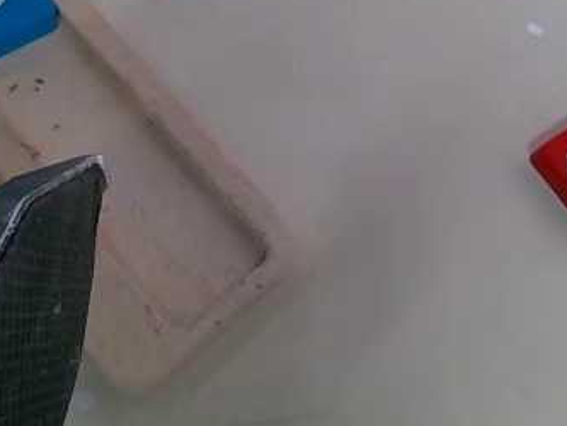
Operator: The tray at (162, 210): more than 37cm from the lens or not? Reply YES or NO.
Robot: NO
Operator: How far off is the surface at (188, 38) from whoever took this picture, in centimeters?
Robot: 19.5cm
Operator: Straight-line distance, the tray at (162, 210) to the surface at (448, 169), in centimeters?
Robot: 8.3cm
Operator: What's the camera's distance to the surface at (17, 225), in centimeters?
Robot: 7.2cm
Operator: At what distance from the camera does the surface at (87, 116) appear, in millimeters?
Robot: 182mm
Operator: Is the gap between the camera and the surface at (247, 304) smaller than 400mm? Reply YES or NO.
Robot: YES
